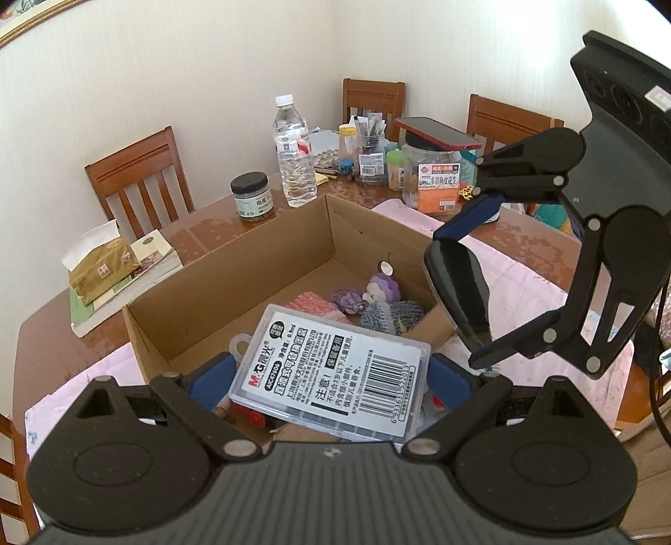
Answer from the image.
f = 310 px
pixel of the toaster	Toaster not visible.
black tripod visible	No.
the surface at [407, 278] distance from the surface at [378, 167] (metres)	0.34
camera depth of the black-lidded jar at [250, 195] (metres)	0.55
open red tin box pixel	Open red tin box not visible.
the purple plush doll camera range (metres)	0.36
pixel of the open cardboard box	[234, 268]
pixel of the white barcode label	[336, 373]
